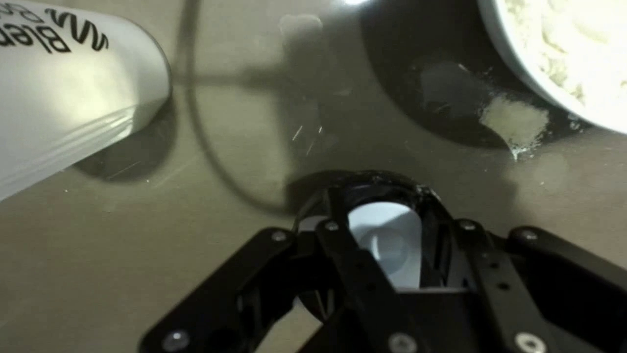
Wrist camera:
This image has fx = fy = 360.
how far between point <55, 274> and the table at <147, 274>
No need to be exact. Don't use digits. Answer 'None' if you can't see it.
Eight centimetres.
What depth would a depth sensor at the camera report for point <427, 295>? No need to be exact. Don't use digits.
Nine centimetres.
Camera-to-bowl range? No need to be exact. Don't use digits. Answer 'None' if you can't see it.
Fourteen centimetres.
